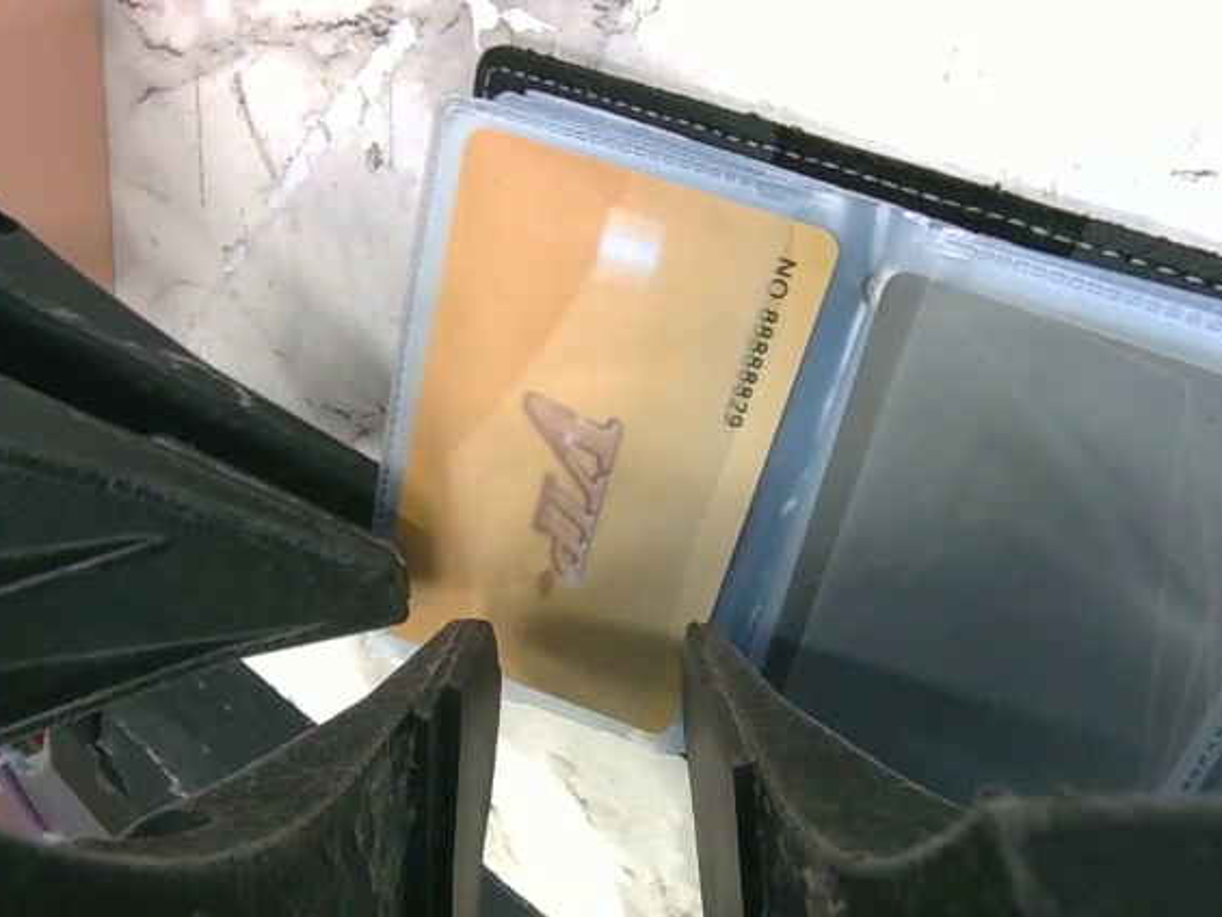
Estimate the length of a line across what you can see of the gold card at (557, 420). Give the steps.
Physical size: about 5.3 cm
Opposite edges: (421, 375), (753, 486)
Size in pixels = sqrt((753 - 421)^2 + (486 - 375)^2) = 350 px
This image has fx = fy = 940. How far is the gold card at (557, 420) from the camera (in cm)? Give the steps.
Distance from the camera = focal length * physical size / size in pixels = 940 * 5.3 / 350 = 14.2 cm
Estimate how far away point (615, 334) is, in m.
0.13
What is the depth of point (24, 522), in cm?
12.6
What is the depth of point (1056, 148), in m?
0.11
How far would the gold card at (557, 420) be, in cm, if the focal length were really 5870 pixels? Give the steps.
Distance from the camera = focal length * physical size / size in pixels = 5870 * 5.3 / 350 = 88.9 cm
